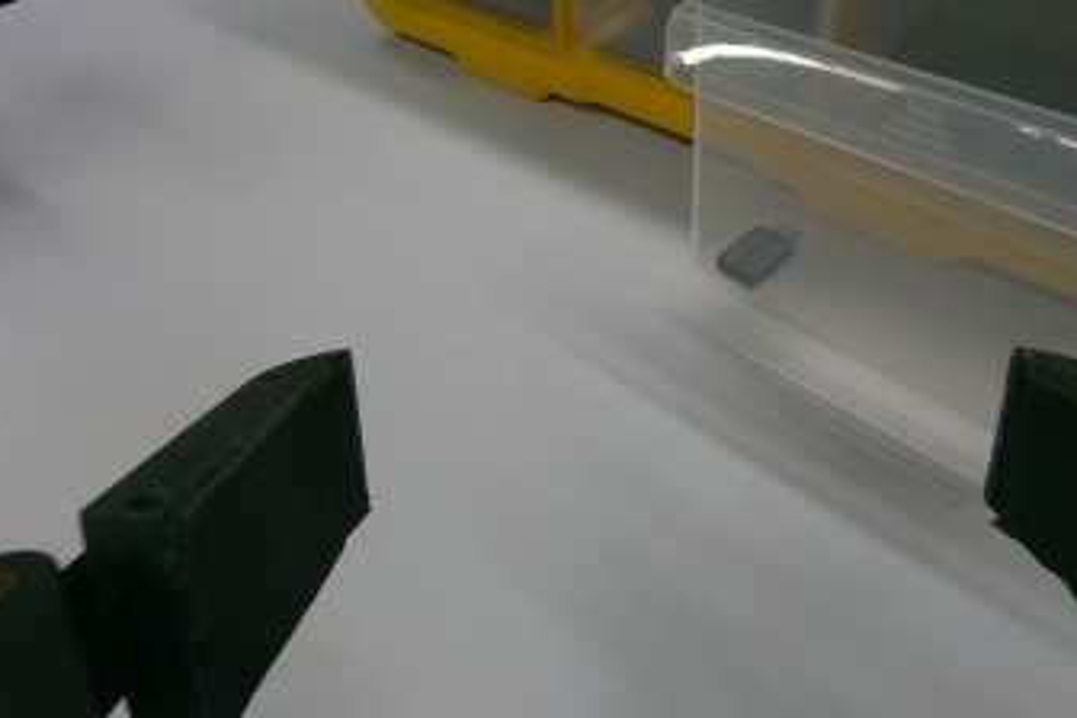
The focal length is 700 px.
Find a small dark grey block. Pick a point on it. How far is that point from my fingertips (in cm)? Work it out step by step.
Where the fingertips would meet: at (665, 373), depth ~ 11.2 cm
Small dark grey block: at (754, 254), depth ~ 19.7 cm
Ahead = object depth - fingertip depth = 19.7 - 11.2 = 8.5 cm
Right of the fingertips ~ 3.2 cm
Down from the fingertips ~ -2.8 cm
Distance = sqrt(ahead**2 + right**2 + down**2) = sqrt(8.5**2 + 3.2**2 + (-2.8)**2) = 9.5 cm
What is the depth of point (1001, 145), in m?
0.116
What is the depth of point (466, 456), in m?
0.197
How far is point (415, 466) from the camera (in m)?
0.196
